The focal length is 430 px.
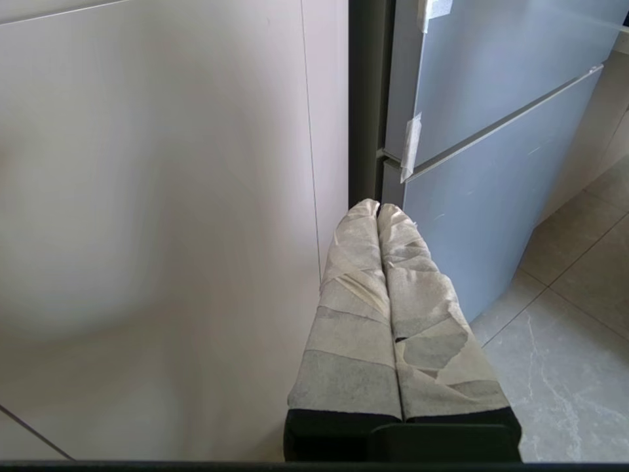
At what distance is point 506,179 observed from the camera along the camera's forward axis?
846 millimetres

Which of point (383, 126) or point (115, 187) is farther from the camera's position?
point (383, 126)

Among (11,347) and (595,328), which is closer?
(11,347)

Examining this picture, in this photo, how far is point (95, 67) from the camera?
36.9 cm

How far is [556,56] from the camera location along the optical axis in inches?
27.52

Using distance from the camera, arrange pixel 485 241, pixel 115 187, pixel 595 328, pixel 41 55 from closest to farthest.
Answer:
pixel 41 55 < pixel 115 187 < pixel 485 241 < pixel 595 328

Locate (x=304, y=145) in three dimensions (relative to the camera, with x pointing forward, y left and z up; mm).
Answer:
(572, 14, 120)

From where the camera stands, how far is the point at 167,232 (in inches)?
20.19

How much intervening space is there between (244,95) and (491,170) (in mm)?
504

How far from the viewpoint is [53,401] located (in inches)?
21.78

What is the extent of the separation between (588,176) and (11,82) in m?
1.78

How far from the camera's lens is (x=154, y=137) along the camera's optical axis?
43.5 centimetres

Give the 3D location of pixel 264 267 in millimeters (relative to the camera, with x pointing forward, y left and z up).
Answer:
(664, 78, -47)

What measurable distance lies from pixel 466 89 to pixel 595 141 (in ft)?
3.63

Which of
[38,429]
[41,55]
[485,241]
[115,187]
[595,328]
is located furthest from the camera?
[595,328]

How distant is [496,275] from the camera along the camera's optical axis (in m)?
1.19

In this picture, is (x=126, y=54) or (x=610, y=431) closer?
(x=126, y=54)

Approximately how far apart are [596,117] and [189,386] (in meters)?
1.34

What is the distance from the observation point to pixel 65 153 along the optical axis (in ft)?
1.29

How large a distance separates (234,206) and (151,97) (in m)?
0.18

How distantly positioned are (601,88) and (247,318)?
114.0 cm

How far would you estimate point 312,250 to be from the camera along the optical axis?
2.358ft

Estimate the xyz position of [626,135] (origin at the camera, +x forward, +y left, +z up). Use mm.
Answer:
(1619, -1216, 394)
